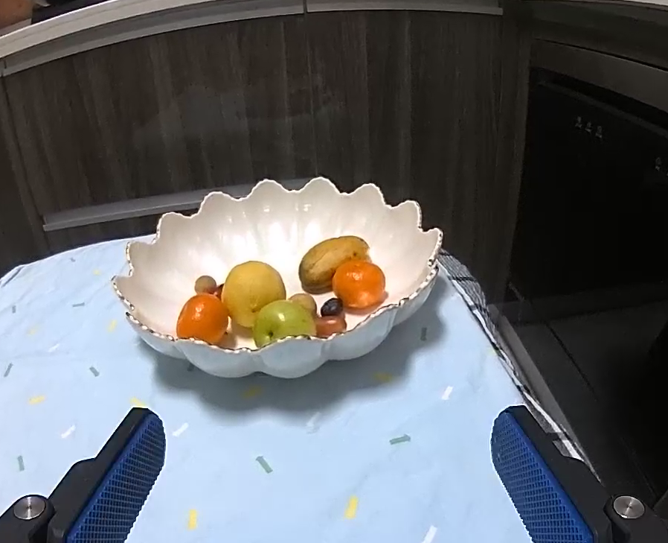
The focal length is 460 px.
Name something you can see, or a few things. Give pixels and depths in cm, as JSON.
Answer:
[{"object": "yellow fruit", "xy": [251, 289], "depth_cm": 36.3}, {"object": "brownish-green fruit", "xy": [328, 259], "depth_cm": 42.6}, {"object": "white scalloped bowl", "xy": [246, 226], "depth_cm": 50.4}, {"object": "light blue cloth", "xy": [320, 516], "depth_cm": 24.4}, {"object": "green apple", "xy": [281, 320], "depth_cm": 33.2}, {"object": "black built-in appliance", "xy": [655, 233], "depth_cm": 48.1}]

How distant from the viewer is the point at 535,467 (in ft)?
0.276

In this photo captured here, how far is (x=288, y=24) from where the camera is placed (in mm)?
695

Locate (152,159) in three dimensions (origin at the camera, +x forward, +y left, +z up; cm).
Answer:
(79.1, 33.8, 21.1)

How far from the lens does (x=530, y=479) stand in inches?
3.37

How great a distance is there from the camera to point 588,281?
659 millimetres

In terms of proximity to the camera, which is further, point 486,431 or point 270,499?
point 486,431

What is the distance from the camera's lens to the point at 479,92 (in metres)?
0.784

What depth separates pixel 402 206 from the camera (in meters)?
0.447

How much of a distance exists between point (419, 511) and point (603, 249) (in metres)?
0.540

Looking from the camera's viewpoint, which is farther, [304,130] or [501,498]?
[304,130]

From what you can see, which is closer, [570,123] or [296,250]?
[296,250]

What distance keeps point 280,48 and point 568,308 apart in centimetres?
67.0

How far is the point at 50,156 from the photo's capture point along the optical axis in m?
0.755

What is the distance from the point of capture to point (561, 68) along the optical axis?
626mm

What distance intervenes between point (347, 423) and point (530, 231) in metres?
0.681

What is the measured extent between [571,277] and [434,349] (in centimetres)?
48.2

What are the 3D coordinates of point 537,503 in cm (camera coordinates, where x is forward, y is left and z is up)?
(8.1, -4.3, -4.8)
